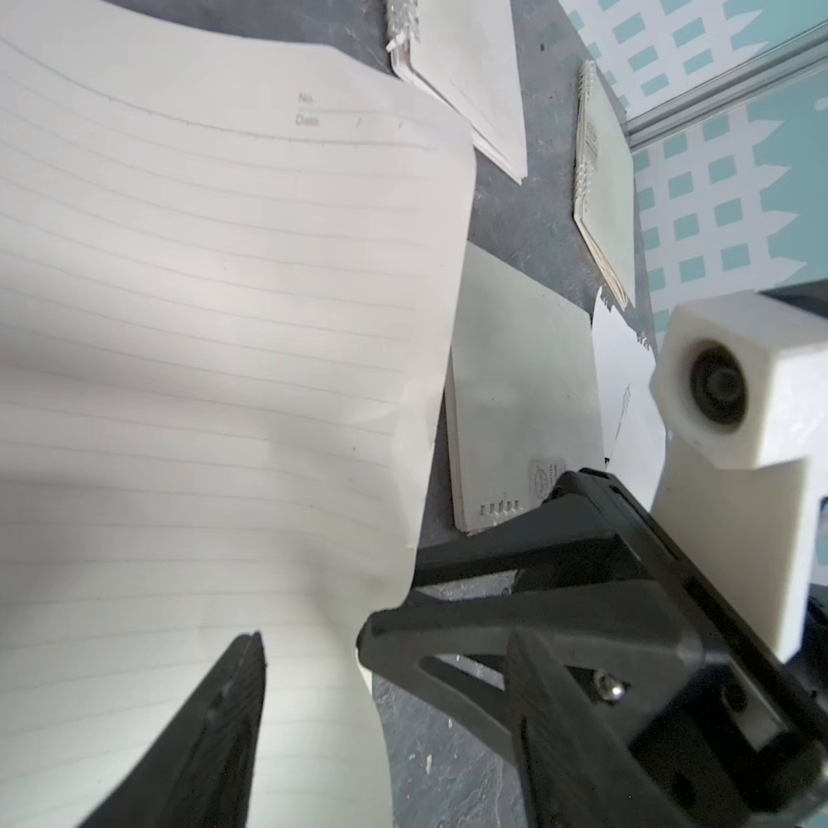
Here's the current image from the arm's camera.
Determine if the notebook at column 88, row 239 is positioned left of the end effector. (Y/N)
Y.
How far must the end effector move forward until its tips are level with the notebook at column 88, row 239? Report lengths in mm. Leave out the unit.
66
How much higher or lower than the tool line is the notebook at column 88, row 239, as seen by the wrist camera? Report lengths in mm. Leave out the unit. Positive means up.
+69
